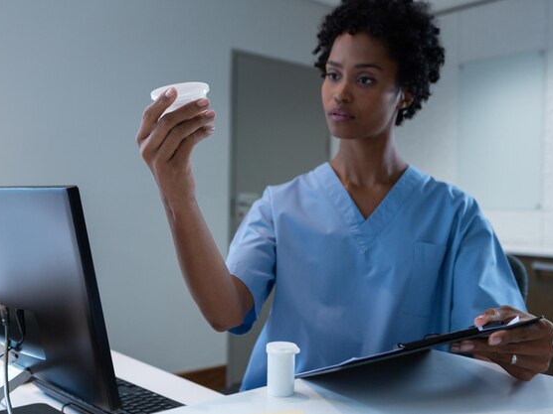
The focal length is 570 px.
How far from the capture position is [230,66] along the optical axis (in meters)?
3.42

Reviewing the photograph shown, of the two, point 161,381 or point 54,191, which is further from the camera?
point 161,381

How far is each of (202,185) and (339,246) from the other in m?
2.16

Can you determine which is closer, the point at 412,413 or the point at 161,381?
the point at 412,413

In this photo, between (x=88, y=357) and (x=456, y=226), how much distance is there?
0.83m

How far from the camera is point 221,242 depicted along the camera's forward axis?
11.2 feet

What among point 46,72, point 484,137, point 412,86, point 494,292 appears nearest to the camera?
point 494,292

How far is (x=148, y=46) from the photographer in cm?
304

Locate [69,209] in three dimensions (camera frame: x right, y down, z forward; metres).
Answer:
(-0.23, 0.00, 0.64)

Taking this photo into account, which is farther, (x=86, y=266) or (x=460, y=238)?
(x=460, y=238)

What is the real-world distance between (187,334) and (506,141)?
226 centimetres

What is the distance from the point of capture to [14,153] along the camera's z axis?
2.59 m

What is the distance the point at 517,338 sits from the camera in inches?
32.5

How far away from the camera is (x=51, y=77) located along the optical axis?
2.69m

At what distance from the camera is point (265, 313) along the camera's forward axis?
3.62 meters

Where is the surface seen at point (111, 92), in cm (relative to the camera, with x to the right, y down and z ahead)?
(-85, -59, 291)

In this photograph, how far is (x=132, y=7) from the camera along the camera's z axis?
298 cm

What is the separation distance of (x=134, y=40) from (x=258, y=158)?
1049 mm

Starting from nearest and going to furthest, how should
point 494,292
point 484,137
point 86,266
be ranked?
point 86,266 < point 494,292 < point 484,137

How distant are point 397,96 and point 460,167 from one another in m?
2.64

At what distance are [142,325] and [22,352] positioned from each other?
2290 millimetres

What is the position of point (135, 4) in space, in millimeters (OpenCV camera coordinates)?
(-745, -1073, 2992)

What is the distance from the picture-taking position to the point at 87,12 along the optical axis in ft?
9.21
